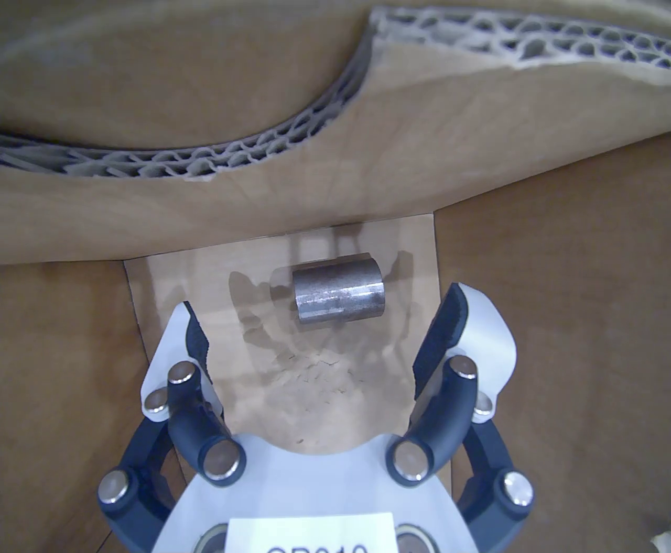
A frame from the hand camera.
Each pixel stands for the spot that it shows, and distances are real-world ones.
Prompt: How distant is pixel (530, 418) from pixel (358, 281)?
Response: 0.106 m

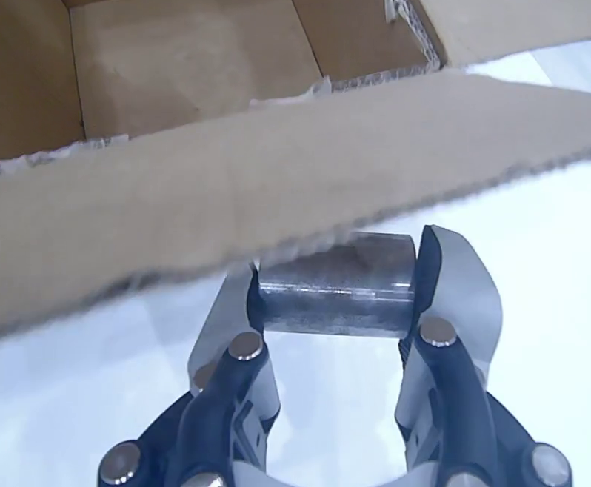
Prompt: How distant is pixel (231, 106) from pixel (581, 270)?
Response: 0.346 m

